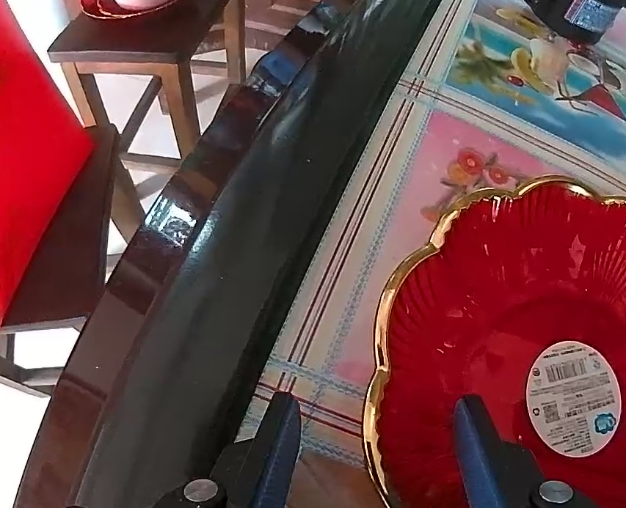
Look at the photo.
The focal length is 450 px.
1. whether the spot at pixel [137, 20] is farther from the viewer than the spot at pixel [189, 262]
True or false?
true
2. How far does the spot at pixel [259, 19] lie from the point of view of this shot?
~1200 millimetres
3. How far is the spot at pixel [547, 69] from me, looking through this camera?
~219 millimetres
